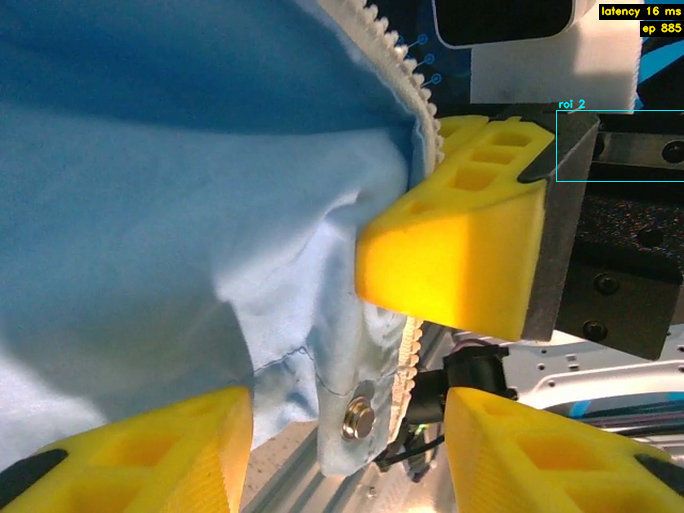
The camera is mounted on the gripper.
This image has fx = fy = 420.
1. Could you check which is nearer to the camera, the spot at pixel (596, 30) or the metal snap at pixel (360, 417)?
the metal snap at pixel (360, 417)
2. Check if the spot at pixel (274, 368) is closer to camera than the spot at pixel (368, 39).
no
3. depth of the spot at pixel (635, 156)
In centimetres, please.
11.7 cm
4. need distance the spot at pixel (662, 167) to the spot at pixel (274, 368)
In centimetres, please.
11.8 cm
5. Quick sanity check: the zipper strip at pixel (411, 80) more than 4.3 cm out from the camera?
yes
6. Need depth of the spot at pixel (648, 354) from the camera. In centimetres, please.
11.7 cm
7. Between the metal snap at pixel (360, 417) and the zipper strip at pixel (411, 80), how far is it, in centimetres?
7.4 cm
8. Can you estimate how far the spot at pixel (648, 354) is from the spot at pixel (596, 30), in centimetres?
9.4 cm
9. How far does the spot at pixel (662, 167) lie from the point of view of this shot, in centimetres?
11.4 cm
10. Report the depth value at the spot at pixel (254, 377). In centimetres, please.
10.0 cm
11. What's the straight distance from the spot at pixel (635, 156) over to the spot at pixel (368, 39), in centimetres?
9.0 cm
